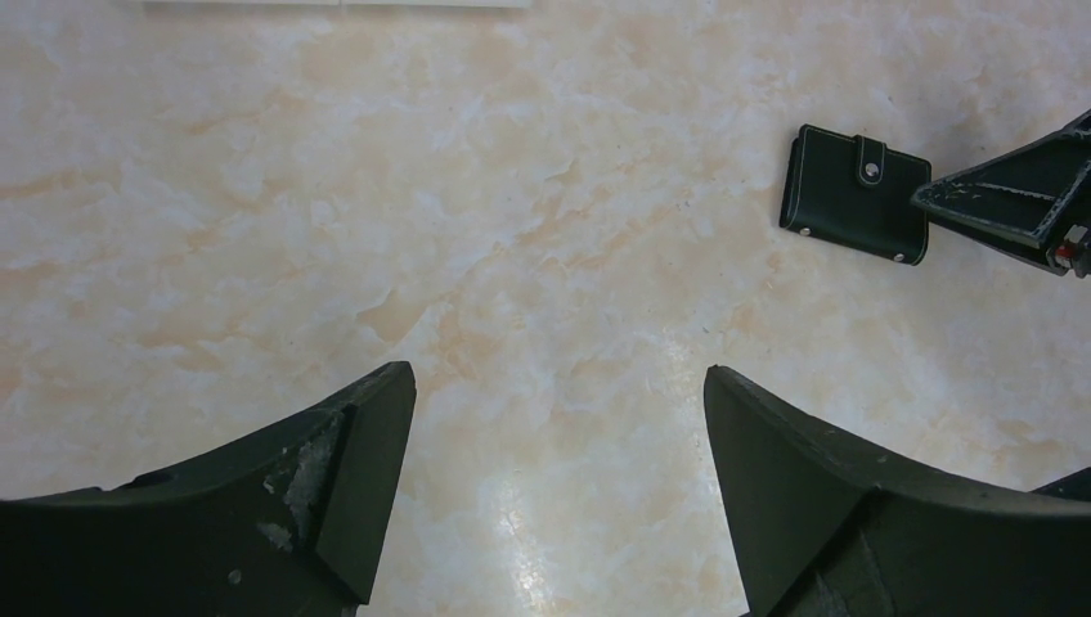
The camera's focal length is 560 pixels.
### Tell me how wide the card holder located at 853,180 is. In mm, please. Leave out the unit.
103

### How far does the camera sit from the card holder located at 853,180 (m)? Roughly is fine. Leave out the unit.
0.39

